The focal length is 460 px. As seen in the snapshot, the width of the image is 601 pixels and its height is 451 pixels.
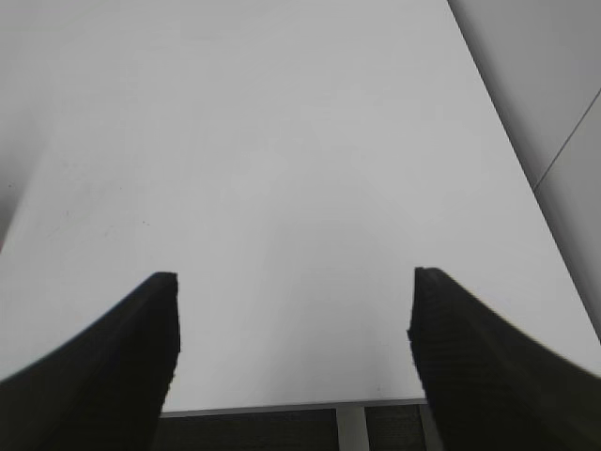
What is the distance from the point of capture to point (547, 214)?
469 mm

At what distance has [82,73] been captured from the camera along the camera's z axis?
518 millimetres

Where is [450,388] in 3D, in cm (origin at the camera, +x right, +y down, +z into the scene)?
(3.1, 3.8, 9.7)

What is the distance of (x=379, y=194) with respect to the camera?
0.443 m

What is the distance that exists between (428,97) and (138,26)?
1.187 ft

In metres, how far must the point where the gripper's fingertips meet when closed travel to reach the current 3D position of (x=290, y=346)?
0.248

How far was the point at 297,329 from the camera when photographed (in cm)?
36.4

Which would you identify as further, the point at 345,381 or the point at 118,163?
the point at 118,163

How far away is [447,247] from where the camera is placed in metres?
0.412

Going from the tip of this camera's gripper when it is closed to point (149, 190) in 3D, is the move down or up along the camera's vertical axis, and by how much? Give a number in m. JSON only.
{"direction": "up", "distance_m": 0.042}

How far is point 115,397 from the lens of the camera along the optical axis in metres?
0.082

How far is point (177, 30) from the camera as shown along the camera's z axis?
22.55 inches

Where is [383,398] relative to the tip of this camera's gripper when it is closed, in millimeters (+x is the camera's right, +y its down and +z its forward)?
(60, 114, 217)

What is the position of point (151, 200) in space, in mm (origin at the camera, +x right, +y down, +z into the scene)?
(-139, -7, 426)

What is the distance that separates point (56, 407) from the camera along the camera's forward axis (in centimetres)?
6.5

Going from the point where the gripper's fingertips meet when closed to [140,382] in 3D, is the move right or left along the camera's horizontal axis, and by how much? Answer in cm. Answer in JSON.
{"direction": "left", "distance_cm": 3.2}

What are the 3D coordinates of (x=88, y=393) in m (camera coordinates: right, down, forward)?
(-0.033, 0.028, 0.071)

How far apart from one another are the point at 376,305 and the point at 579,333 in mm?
163

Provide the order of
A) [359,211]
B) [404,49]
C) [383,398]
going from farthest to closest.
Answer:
[404,49] → [359,211] → [383,398]

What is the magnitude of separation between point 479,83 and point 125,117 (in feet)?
1.311

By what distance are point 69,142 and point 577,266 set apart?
19.62 inches

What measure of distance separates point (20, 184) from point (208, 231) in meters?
0.182

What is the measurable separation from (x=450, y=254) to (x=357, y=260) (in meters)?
0.084

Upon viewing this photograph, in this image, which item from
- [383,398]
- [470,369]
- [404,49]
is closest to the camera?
[470,369]

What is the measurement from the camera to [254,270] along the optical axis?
1.283 ft

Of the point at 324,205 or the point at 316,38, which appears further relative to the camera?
the point at 316,38
